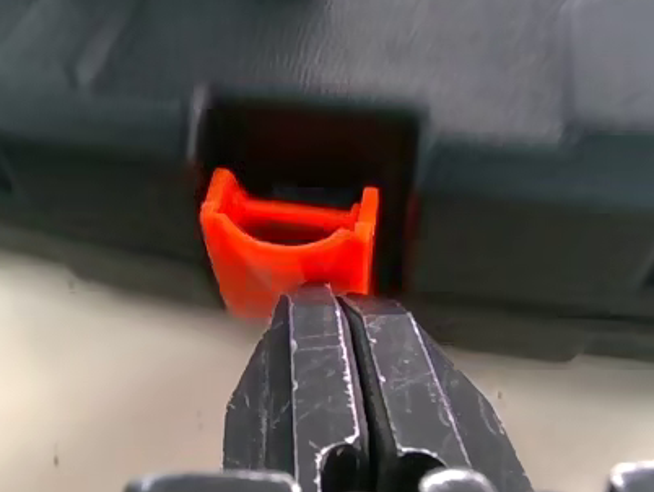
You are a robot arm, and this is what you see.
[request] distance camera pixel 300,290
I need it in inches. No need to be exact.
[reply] approx. 4 inches
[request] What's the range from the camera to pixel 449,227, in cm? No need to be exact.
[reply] approx. 11 centimetres
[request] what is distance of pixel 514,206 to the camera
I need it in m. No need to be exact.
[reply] approx. 0.10 metres
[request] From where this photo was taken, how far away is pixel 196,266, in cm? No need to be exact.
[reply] approx. 13 centimetres
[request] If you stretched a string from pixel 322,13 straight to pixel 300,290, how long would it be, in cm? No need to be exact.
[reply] approx. 5 centimetres
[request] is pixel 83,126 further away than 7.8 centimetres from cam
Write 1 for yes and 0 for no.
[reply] 1
